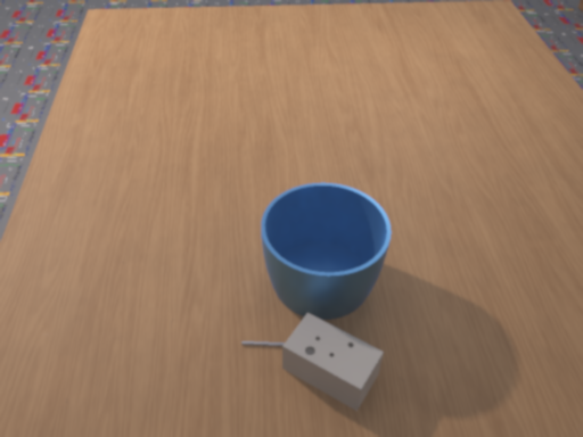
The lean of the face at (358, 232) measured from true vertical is 9°.
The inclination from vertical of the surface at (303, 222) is 9°.
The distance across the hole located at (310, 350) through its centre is 1.2 cm.
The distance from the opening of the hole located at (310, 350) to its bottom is 0.6 cm.
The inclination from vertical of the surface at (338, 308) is 11°.
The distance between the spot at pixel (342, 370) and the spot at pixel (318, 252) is 21.4 cm.
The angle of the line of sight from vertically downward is 45°.
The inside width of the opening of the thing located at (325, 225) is 15.0 cm.
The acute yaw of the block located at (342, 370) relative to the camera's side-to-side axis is 32°.
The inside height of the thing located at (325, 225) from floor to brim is 9.7 cm.
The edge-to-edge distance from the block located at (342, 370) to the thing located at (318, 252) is 1.6 cm.
